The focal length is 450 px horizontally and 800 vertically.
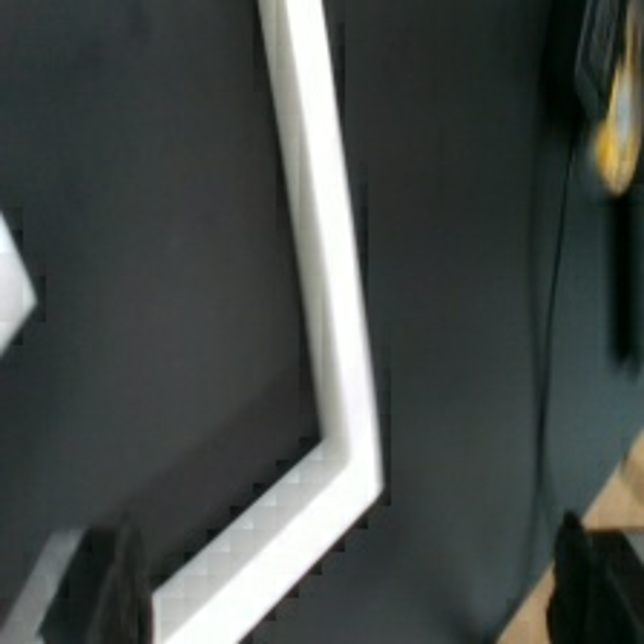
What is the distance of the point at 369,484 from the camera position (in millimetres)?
271

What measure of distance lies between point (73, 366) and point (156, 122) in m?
0.076

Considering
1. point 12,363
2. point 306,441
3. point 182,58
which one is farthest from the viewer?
point 306,441

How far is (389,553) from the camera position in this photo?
327 mm

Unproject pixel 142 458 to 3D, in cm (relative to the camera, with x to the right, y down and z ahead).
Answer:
(-9.4, 4.1, 23.2)

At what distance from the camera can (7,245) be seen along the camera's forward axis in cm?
15.1

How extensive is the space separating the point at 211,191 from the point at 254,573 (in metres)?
0.116

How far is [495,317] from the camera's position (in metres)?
0.367

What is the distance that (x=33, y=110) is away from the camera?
19.8 cm

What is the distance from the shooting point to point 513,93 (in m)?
0.359

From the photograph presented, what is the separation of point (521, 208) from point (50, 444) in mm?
341

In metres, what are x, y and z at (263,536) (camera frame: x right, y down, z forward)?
(-0.034, 0.067, 0.246)

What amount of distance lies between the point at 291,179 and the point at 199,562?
129 millimetres

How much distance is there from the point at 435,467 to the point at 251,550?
0.160 meters

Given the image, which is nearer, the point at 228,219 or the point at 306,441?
the point at 228,219

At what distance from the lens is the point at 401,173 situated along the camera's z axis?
12.09 inches

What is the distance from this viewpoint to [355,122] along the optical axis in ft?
0.935

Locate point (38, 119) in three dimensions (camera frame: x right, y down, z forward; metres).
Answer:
(-0.126, -0.049, 0.200)

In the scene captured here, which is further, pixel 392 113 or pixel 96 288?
pixel 392 113

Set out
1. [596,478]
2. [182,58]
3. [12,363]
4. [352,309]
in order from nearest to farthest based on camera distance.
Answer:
1. [12,363]
2. [182,58]
3. [352,309]
4. [596,478]

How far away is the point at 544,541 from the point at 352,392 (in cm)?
26.6

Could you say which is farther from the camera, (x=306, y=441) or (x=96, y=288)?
(x=306, y=441)

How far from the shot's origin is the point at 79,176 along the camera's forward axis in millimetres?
209
